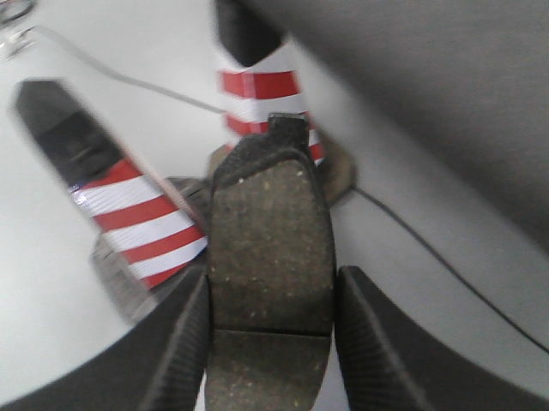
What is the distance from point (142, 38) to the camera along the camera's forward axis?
1569mm

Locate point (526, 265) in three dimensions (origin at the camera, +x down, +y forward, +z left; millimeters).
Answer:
(181, 1058, -617)

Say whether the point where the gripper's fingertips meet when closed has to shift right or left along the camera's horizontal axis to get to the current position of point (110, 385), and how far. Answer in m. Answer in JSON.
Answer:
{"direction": "left", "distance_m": 0.025}

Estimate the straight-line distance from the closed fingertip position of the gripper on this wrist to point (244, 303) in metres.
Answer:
0.018

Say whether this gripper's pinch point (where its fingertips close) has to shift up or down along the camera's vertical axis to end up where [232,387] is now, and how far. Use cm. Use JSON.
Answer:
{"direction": "down", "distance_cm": 3.4}

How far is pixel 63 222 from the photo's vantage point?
122.7cm

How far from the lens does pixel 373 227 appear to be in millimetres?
1008

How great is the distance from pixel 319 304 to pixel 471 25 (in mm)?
388

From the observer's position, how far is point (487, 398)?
0.062 meters

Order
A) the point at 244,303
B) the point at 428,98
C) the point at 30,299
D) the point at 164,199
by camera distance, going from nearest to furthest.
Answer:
the point at 244,303 < the point at 428,98 < the point at 164,199 < the point at 30,299

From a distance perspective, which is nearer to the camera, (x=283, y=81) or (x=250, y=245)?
(x=250, y=245)

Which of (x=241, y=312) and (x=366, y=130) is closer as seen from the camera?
(x=241, y=312)

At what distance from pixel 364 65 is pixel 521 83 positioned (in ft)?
0.464

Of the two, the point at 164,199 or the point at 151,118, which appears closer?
the point at 164,199

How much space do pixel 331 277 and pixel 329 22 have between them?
1.315ft

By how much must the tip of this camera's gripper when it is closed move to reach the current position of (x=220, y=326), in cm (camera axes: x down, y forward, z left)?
(1.3, 1.5, 1.8)

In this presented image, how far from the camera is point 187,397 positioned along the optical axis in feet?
0.262

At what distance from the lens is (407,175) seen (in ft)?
3.953

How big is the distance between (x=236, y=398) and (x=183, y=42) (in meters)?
1.560

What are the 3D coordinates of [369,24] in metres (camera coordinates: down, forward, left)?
(-0.172, 0.437, -0.096)

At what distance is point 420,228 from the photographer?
1.126 m

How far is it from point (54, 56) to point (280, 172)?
175.4 cm

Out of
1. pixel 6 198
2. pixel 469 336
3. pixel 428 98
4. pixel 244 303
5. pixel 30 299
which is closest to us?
pixel 244 303

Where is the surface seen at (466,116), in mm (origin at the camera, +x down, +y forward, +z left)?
(-66, 376, -167)

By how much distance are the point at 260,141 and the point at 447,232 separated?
3.601ft

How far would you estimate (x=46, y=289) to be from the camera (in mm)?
1135

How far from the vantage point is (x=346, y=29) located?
447 mm
